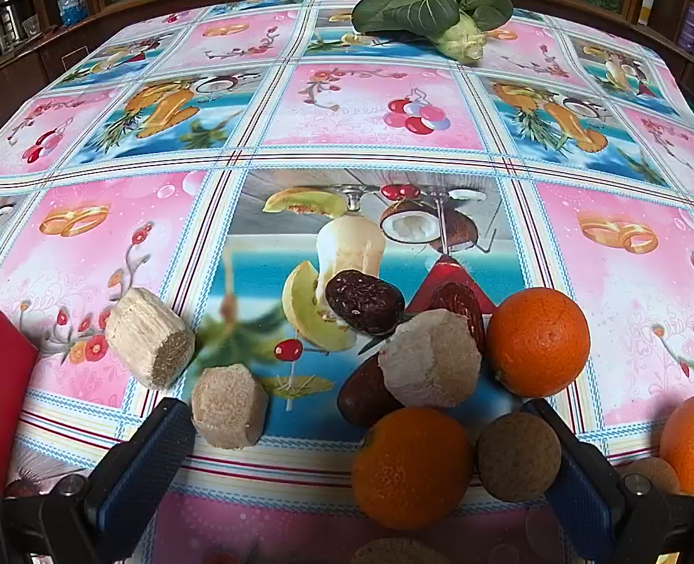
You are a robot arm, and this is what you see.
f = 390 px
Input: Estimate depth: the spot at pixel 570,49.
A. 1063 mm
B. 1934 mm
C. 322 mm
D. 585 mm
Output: C
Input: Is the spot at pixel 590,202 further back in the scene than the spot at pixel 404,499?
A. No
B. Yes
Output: B
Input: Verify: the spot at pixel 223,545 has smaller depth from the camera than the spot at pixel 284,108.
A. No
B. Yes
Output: B
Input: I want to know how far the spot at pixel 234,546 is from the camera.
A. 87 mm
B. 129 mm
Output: A
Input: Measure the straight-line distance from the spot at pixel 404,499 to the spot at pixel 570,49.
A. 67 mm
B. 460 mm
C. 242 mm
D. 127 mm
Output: B
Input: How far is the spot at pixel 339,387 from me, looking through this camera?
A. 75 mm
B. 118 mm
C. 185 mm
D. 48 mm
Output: B
